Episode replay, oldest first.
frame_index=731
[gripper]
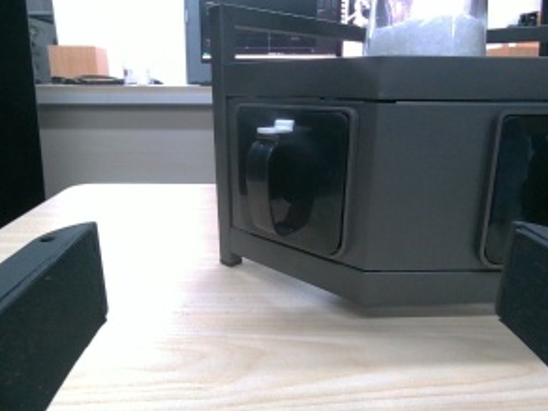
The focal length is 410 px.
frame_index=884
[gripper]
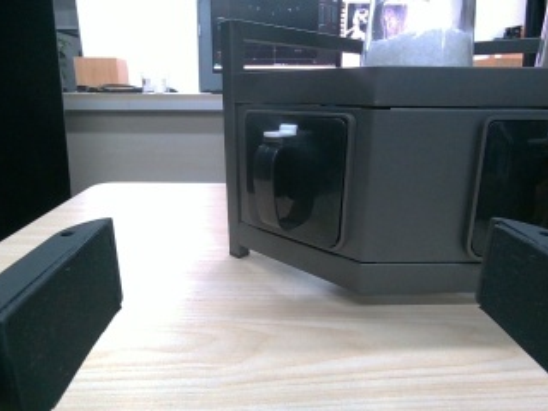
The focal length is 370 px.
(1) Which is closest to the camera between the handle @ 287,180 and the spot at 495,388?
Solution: The spot at 495,388
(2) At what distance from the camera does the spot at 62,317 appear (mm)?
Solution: 70 mm
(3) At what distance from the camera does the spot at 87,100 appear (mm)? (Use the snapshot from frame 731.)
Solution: 1523 mm
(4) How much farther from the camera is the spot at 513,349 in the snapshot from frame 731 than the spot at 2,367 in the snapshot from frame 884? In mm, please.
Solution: 162 mm
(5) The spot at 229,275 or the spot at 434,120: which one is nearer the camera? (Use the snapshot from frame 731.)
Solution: The spot at 434,120
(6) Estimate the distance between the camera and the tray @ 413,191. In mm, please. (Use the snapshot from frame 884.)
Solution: 214 mm
